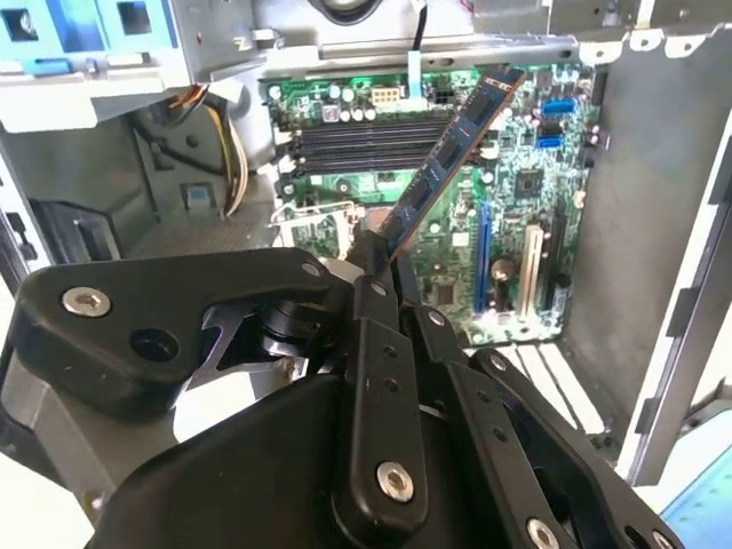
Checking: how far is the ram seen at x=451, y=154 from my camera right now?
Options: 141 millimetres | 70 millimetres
141 millimetres

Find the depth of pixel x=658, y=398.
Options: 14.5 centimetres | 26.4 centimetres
26.4 centimetres

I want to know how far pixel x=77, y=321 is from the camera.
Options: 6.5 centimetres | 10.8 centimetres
6.5 centimetres

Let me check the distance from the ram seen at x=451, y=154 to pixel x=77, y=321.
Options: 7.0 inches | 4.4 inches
4.4 inches

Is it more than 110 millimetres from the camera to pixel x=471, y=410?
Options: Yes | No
No

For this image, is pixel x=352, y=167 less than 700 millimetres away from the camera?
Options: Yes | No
Yes

